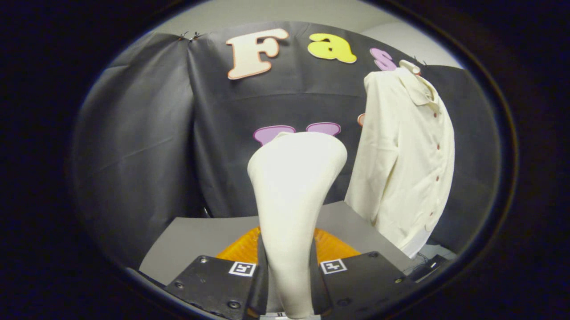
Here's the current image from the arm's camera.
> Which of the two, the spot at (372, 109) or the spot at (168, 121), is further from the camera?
spot at (168, 121)
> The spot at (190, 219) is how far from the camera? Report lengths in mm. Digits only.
311
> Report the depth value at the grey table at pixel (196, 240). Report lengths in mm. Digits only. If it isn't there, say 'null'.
230
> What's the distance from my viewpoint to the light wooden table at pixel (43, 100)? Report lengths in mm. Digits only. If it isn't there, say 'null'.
null
